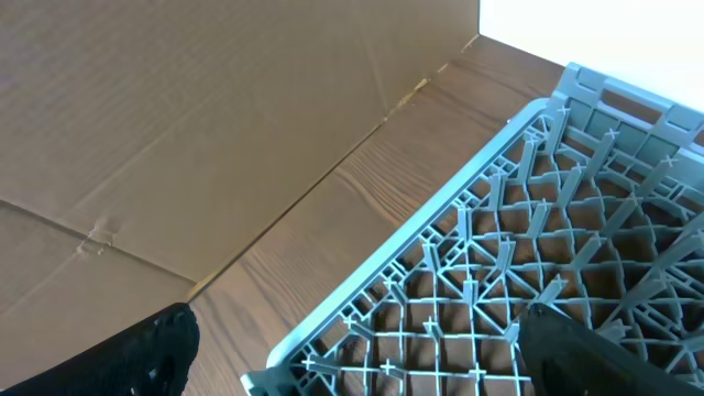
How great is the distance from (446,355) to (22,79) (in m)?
0.441

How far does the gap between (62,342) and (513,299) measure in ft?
1.695

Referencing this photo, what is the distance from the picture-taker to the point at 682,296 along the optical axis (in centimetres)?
34.8

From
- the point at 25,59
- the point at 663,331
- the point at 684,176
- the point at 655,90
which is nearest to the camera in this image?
the point at 25,59

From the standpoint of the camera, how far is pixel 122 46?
28.6 centimetres

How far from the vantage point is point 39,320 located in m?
0.378

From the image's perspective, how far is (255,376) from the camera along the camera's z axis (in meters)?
0.331

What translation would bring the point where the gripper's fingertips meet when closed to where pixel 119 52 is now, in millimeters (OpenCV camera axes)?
(-190, -152, 191)

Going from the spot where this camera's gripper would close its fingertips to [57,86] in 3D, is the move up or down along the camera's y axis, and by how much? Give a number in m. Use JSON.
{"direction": "up", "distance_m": 0.121}

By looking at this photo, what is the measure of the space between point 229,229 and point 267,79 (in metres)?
0.208

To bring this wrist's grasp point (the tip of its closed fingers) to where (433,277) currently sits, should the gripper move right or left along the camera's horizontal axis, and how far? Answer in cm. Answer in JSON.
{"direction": "right", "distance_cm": 9.4}

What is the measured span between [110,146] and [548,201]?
0.471 metres

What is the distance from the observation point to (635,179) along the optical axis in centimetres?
41.3

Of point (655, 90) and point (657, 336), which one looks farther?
point (655, 90)

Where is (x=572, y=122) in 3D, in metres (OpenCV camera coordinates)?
(0.280, -0.098, 0.455)

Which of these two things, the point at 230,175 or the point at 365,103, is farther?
the point at 365,103

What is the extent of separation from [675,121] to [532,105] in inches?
6.02

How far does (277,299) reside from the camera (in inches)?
18.54

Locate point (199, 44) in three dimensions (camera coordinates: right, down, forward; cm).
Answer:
(-14.1, -14.1, 32.4)

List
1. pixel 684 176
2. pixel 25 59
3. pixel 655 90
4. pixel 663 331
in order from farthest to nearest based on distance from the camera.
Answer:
pixel 655 90, pixel 684 176, pixel 663 331, pixel 25 59

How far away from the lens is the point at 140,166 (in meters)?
0.353

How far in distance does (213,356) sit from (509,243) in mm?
387

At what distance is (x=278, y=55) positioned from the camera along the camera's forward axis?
0.383 metres

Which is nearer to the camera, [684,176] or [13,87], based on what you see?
[13,87]

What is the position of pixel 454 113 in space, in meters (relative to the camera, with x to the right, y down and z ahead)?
(0.152, -0.129, 0.541)

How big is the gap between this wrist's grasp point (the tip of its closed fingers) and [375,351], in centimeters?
33.5

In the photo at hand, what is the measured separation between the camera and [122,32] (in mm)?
280
